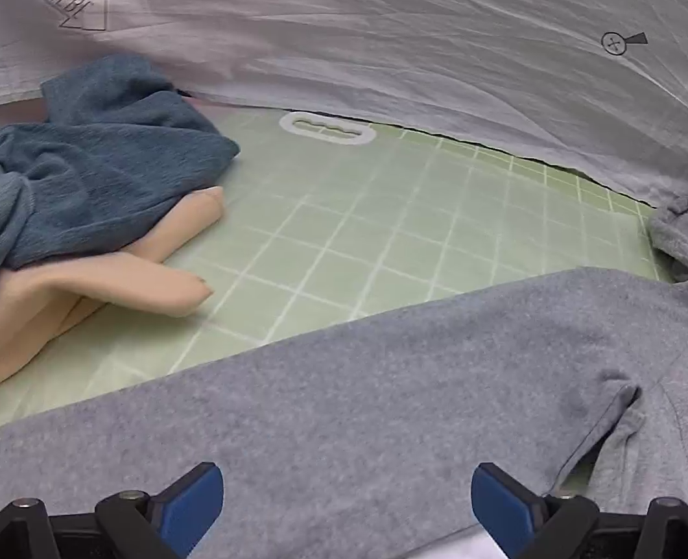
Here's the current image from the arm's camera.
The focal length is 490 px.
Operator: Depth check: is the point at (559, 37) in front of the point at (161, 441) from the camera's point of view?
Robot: no
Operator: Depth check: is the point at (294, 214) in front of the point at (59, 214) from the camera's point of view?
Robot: no
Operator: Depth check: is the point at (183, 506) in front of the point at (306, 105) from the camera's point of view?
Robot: yes
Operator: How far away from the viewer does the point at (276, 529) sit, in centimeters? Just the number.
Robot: 18.0
